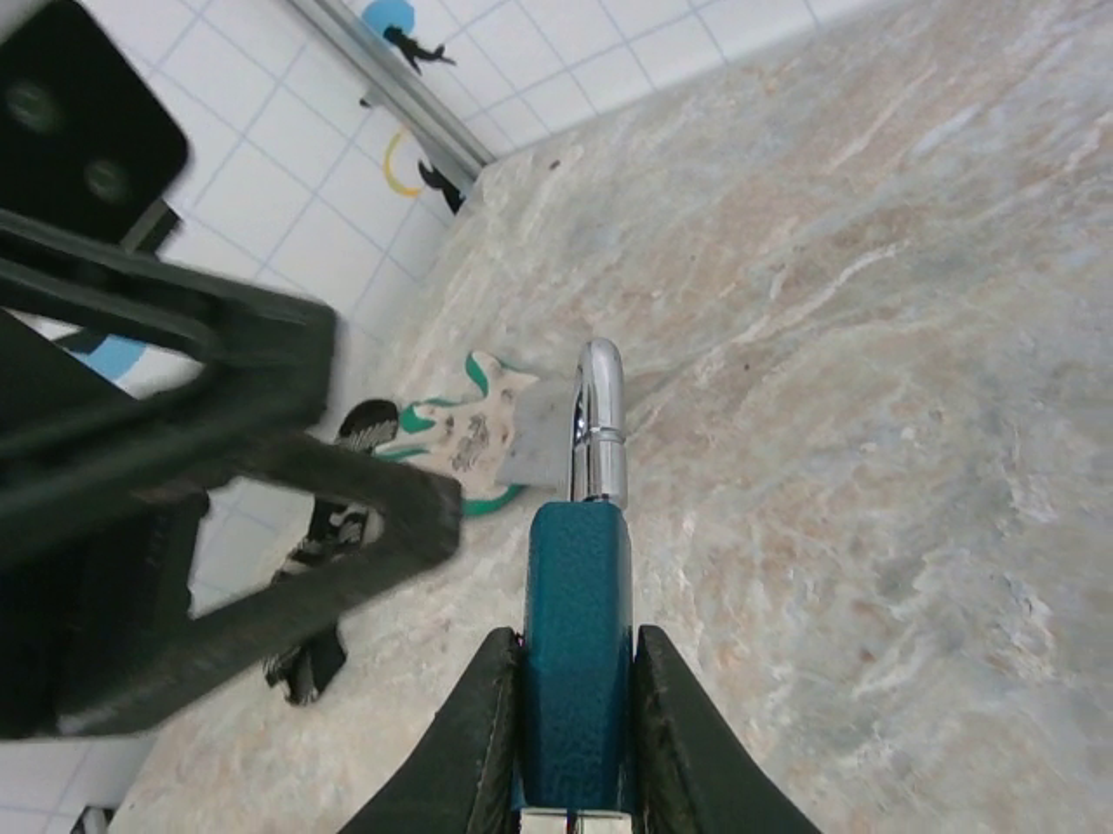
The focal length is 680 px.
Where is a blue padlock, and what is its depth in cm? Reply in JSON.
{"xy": [578, 746], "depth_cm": 7.4}
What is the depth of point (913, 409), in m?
0.272
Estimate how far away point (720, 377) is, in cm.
35.2
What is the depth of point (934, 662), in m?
0.222
